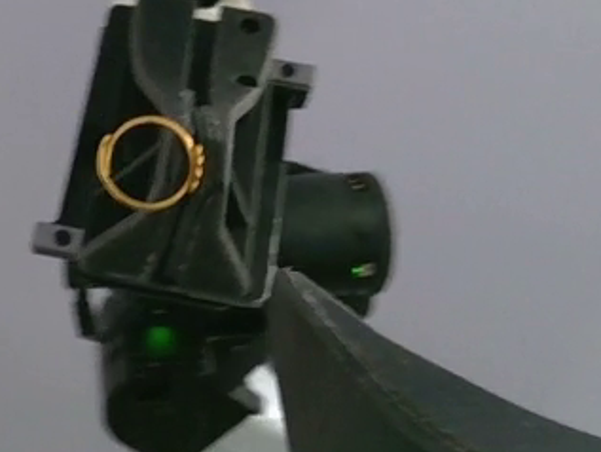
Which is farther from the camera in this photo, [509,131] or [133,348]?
[509,131]

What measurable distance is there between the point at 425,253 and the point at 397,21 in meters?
0.215

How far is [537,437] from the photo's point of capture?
83mm

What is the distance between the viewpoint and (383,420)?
0.288 ft

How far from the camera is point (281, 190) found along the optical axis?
0.285 m

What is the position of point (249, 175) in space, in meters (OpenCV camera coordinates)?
(-0.018, -0.016, 0.270)

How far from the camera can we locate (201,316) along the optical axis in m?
0.377

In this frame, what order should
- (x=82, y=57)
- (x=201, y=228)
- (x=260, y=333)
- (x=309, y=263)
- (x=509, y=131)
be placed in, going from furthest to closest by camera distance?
(x=509, y=131) → (x=82, y=57) → (x=260, y=333) → (x=309, y=263) → (x=201, y=228)

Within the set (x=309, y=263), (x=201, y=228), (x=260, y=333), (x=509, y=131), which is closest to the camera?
(x=201, y=228)

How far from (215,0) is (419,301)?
0.545m

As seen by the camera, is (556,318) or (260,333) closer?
(260,333)

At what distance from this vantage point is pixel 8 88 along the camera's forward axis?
728 mm

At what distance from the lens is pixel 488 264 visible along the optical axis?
2.686 ft

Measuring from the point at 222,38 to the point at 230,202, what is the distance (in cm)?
5.8

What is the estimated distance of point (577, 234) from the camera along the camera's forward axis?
0.821m

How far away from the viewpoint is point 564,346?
0.846 meters

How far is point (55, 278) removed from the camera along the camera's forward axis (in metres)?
0.775

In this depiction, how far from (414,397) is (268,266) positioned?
178mm

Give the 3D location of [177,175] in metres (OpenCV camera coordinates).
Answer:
(-0.030, -0.012, 0.197)

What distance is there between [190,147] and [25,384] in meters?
0.677

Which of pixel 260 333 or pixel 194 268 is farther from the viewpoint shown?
pixel 260 333

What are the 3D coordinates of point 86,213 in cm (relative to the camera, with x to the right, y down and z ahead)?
(-7.3, -0.4, 27.3)

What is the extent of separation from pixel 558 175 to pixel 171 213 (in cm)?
64.7
